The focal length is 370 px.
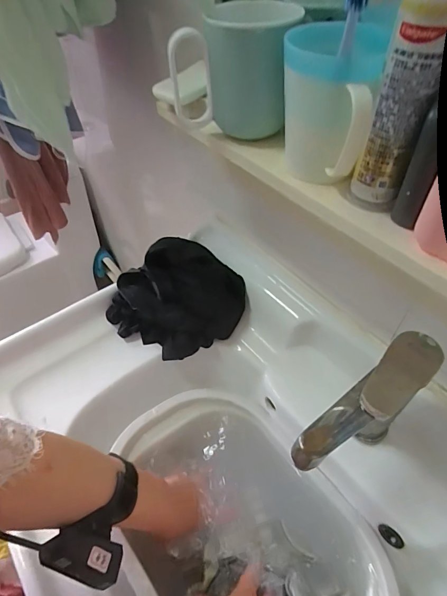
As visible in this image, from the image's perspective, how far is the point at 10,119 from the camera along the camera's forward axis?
22.12 inches

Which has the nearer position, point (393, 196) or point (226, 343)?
point (393, 196)

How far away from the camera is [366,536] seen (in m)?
0.438

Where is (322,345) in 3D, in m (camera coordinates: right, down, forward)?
(0.140, 0.068, 0.526)

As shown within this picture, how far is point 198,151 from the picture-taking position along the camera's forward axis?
3.477ft

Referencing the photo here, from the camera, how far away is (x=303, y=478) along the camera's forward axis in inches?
19.15

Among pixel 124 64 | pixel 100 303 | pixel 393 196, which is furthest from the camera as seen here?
pixel 124 64

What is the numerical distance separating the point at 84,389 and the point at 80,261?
3.022 feet

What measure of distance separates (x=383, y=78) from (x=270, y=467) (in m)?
0.458

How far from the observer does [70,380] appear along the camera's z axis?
0.540m

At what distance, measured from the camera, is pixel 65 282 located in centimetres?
136.5

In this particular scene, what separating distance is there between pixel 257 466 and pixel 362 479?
0.135m

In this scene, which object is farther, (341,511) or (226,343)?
(226,343)

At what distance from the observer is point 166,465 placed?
1.618ft

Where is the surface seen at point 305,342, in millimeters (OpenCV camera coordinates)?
(119, 64, 538)

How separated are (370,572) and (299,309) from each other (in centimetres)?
32.5

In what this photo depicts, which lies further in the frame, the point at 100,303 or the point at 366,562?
the point at 100,303

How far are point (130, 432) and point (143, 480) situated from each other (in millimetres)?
77

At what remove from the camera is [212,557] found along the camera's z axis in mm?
426

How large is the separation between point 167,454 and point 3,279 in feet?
3.535

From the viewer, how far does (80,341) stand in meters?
0.576

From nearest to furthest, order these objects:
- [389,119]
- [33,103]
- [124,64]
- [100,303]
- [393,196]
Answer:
1. [389,119]
2. [393,196]
3. [33,103]
4. [100,303]
5. [124,64]

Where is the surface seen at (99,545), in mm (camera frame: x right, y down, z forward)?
(-109, 217, 326)
